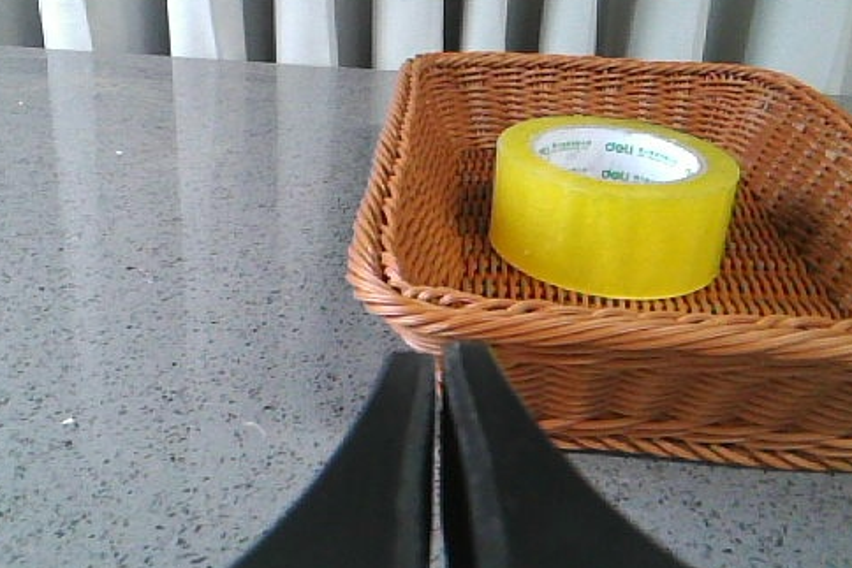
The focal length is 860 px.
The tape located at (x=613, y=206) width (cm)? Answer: 10.5 cm
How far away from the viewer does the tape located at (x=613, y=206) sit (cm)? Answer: 35.4 cm
